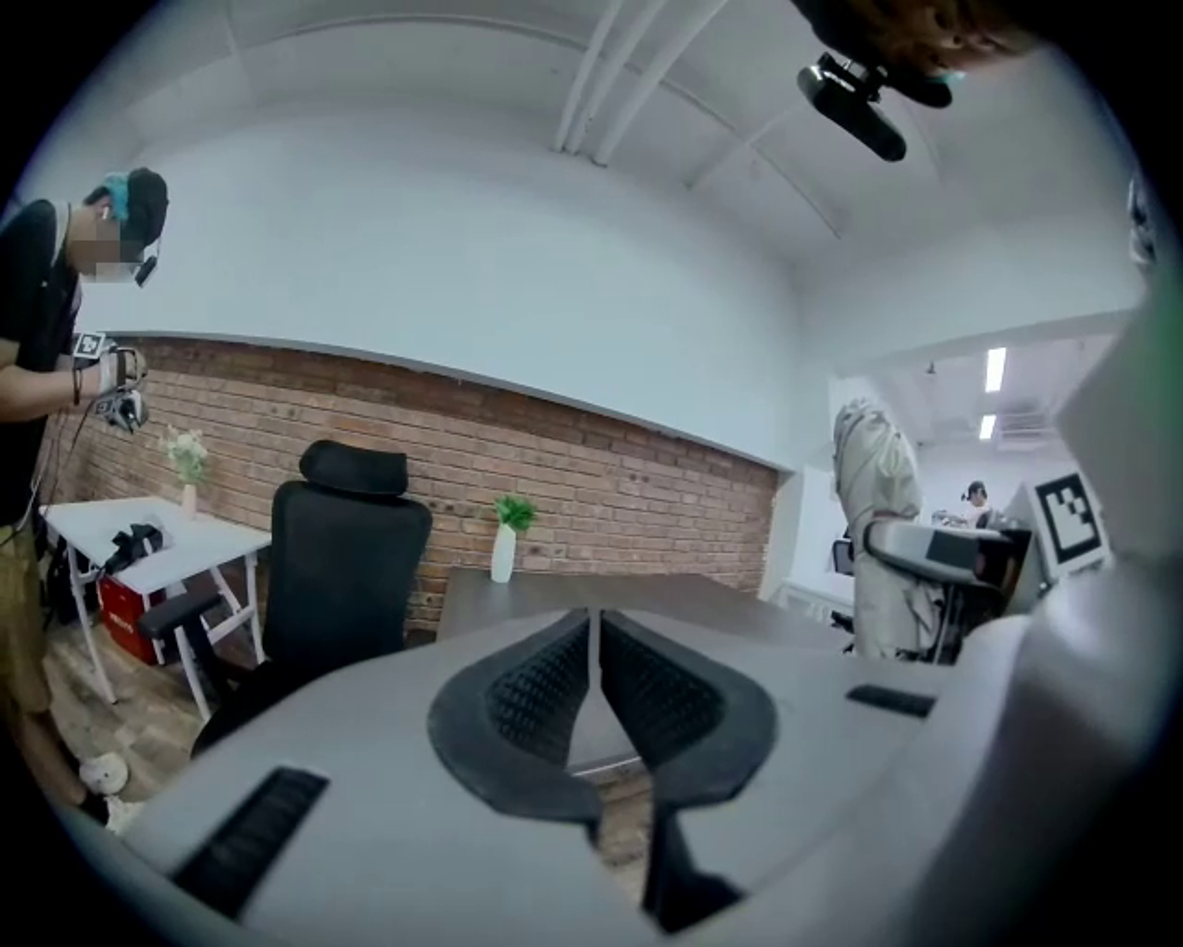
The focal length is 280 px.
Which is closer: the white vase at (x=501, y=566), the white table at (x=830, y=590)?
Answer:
The white vase.
